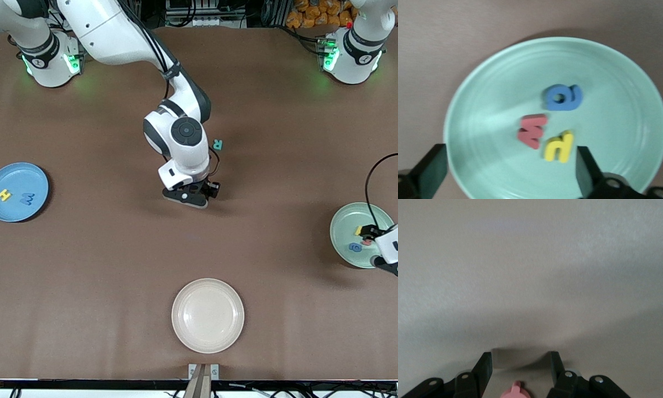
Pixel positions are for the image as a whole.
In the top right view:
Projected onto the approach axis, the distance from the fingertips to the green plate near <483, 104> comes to 0.050 m.
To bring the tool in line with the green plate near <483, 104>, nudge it left.
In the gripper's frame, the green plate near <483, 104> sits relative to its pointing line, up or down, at 0.028 m up.
